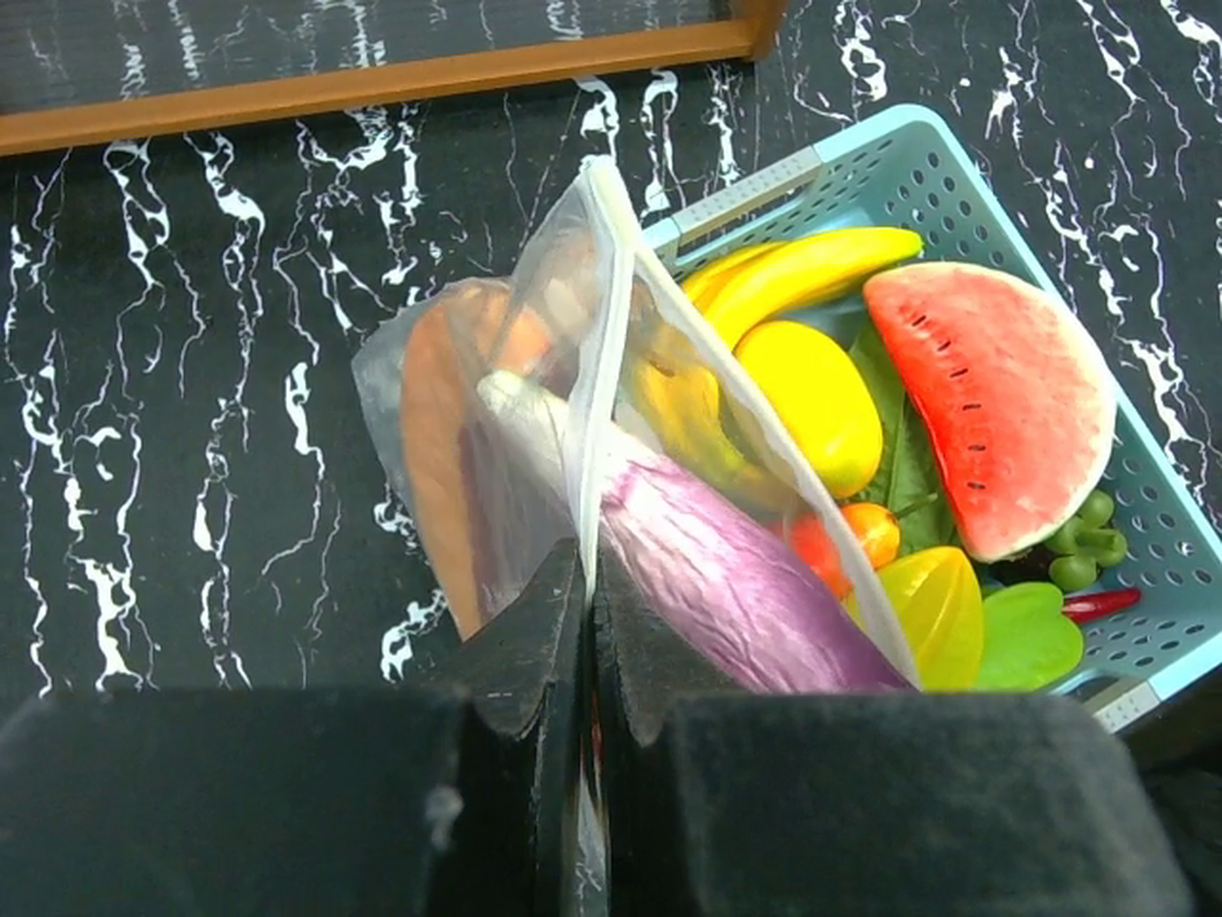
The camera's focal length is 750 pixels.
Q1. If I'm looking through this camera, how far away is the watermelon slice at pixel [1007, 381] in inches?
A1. 13.3 inches

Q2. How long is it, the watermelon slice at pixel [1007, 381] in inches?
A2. 5.2 inches

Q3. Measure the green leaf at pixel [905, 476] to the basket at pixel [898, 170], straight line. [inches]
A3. 6.6 inches

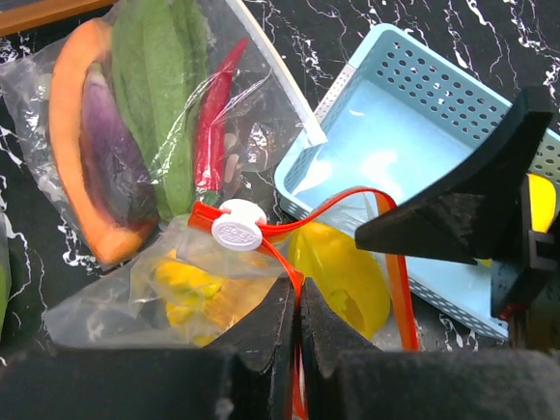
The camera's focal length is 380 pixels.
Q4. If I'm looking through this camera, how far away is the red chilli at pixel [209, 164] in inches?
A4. 14.1 inches

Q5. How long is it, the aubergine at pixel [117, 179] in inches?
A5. 5.3 inches

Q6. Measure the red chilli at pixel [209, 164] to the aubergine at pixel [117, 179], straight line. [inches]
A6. 3.2 inches

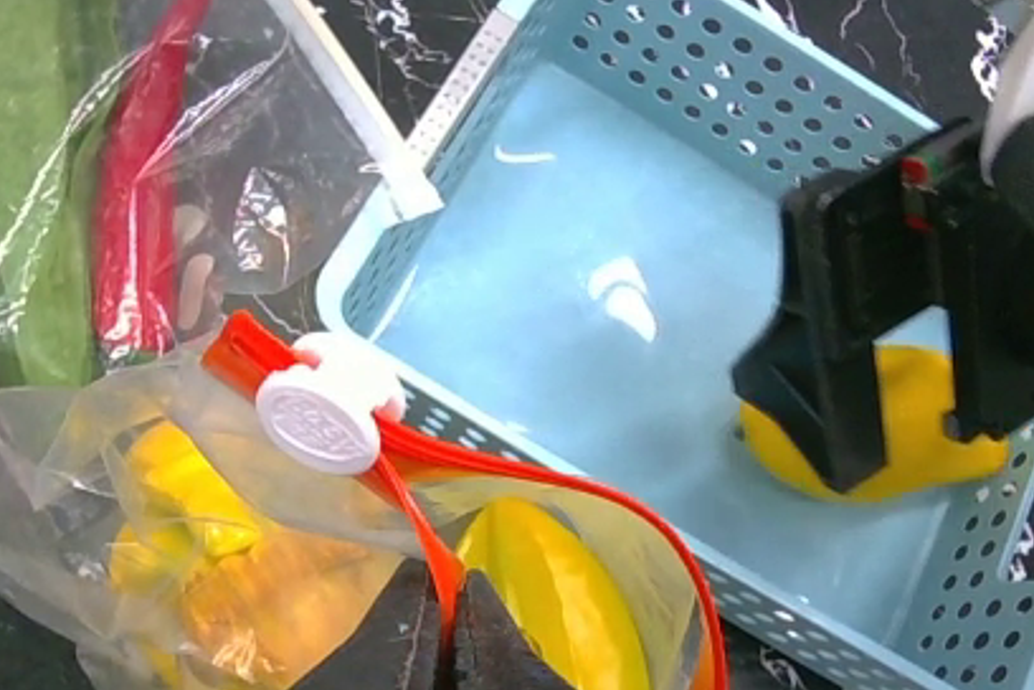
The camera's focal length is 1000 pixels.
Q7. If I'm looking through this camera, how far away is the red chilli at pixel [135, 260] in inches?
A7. 14.1 inches

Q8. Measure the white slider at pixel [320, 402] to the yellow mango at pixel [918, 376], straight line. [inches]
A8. 14.0 inches

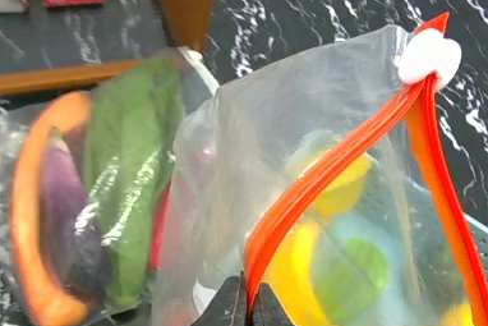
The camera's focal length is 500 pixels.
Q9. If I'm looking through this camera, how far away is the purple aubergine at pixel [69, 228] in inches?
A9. 16.6 inches

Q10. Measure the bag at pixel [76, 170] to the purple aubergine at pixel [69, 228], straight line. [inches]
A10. 2.5 inches

